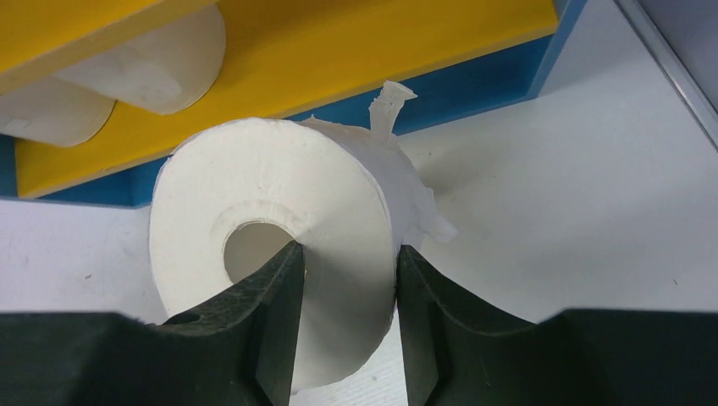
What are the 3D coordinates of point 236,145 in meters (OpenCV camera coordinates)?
(-0.045, -0.021, 0.139)

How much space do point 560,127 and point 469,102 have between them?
0.089 m

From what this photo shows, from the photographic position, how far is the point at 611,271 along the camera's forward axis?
33.2cm

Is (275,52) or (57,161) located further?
(57,161)

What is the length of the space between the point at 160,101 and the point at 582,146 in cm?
37.3

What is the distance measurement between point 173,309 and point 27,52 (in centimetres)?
13.8

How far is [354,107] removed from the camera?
407 mm

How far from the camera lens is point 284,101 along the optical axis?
0.280 meters

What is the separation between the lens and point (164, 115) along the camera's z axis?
31.2 centimetres

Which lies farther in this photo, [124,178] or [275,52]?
[124,178]

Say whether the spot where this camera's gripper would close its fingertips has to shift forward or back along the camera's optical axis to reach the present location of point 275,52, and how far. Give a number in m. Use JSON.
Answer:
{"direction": "forward", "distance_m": 0.136}

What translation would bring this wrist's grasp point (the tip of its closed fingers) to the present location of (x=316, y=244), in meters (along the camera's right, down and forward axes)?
(-0.012, -0.002, -0.012)

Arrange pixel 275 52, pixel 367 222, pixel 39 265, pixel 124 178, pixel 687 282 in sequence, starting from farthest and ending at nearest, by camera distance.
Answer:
pixel 39 265 > pixel 124 178 > pixel 687 282 > pixel 275 52 > pixel 367 222

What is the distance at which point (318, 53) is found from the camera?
275 mm

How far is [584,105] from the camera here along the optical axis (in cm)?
34.9

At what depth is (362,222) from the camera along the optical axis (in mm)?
132

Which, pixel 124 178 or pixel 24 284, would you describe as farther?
pixel 24 284

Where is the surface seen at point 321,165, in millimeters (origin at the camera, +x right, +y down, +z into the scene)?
(-13, -13, 132)

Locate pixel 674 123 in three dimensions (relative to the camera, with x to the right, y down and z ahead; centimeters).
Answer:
(28.7, -7.1, 32.8)

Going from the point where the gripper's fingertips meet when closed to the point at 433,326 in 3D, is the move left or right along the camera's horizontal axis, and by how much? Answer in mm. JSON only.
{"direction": "right", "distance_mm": 18}

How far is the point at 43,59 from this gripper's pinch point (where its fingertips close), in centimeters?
16.8

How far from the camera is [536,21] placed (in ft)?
0.764

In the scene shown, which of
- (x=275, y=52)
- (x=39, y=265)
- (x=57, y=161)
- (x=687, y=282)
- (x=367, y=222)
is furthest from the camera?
(x=39, y=265)

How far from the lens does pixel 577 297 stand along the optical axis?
1.107 feet

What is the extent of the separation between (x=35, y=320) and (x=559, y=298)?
38.7 centimetres

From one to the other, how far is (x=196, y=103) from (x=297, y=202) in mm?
216

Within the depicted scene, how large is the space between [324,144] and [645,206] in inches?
13.29
